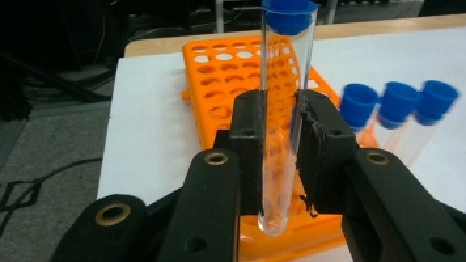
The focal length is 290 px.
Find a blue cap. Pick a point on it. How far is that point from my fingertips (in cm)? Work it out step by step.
Where the fingertips would meet: pixel (277, 124), depth ~ 11.4 cm
Blue cap: pixel (359, 98), depth ~ 12.6 cm
Forward = object depth - fingertip depth = 12.6 - 11.4 = 1.2 cm
Right of the fingertips ~ 3.8 cm
Down from the fingertips ~ -1.0 cm
Total distance = sqrt(forward**2 + right**2 + down**2) = sqrt(1.2**2 + 3.8**2 + (-1.0)**2) = 4.1 cm
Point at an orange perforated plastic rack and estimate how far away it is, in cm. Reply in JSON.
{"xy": [223, 60], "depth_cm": 29.5}
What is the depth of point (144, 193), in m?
0.22
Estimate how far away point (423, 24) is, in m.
0.58
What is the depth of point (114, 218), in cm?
5.9
